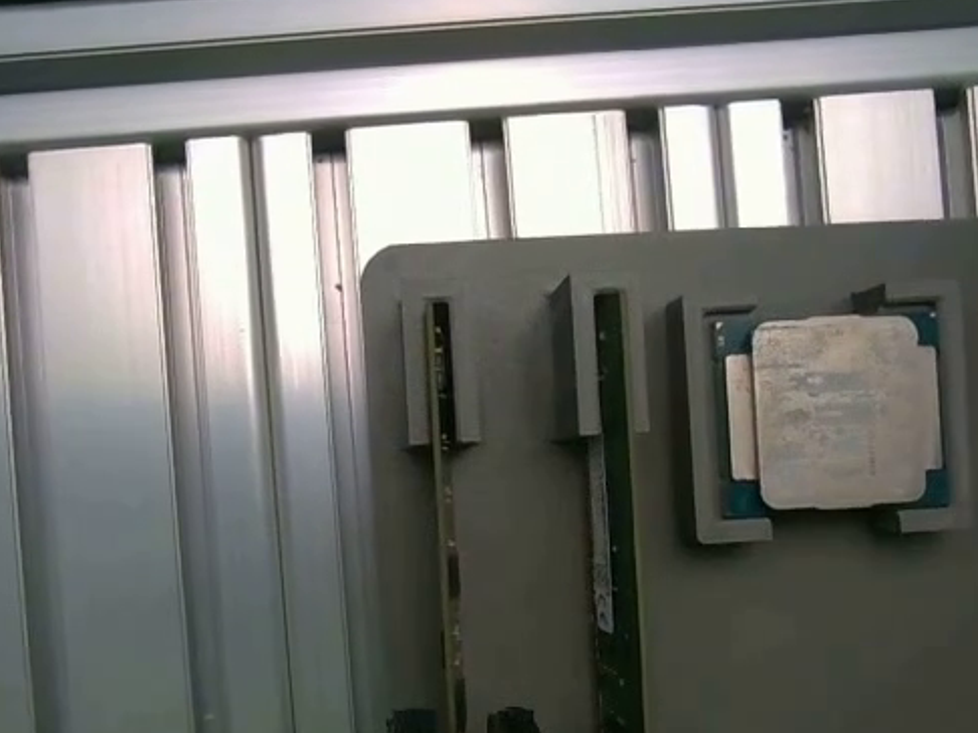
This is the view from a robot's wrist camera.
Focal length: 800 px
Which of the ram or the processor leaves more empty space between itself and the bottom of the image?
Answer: The processor
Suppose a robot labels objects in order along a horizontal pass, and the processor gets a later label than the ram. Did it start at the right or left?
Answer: Left
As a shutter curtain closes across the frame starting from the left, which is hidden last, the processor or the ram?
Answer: The processor
